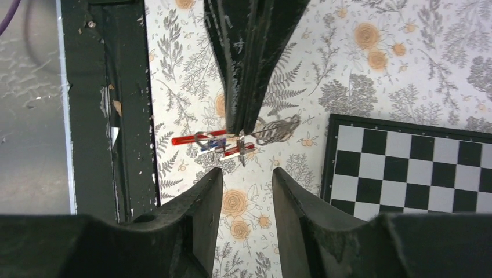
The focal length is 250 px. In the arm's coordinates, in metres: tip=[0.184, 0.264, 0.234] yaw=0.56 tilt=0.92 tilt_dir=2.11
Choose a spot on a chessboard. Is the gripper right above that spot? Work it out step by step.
Chessboard: pixel (404, 167)
Where the gripper would land: (246, 160)
Offset right in the picture ≈ 0.227 m
Offset up in the picture ≈ -0.011 m
Picture right, in the arm's axes = (cos(yaw), sin(yaw)) = (cos(0.56), sin(0.56)) = (0.847, 0.531)
Picture up, in the arm's axes = (-sin(yaw), cos(yaw)) = (-0.531, 0.847)
Move = offset right × picture right + offset up × picture up = 0.227 × (0.847, 0.531) + (-0.011) × (-0.531, 0.847) = (0.198, 0.111) m
Goal = tip + move = (0.184, 0.264) + (0.198, 0.111) = (0.382, 0.375) m
Distance to move = √(0.198² + 0.111²) = 0.227 m
Lined up (within 0.02 m)? 0.227 ≥ 0.02, so no
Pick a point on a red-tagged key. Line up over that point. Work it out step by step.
Red-tagged key: pixel (181, 140)
Where the gripper would land: (246, 160)
Offset right in the picture ≈ -0.096 m
Offset up in the picture ≈ 0.032 m
Picture right, in the arm's axes = (cos(yaw), sin(yaw)) = (cos(0.56), sin(0.56)) = (0.847, 0.531)
Picture up, in the arm's axes = (-sin(yaw), cos(yaw)) = (-0.531, 0.847)
Move = offset right × picture right + offset up × picture up = -0.096 × (0.847, 0.531) + 0.032 × (-0.531, 0.847) = (-0.098, -0.024) m
Goal = tip + move = (0.184, 0.264) + (-0.098, -0.024) = (0.086, 0.240) m
Distance to move = √((-0.098)² + (-0.024)²) = 0.101 m
Lined up before moving (within 0.02 m)? 0.101 ≥ 0.02, so no
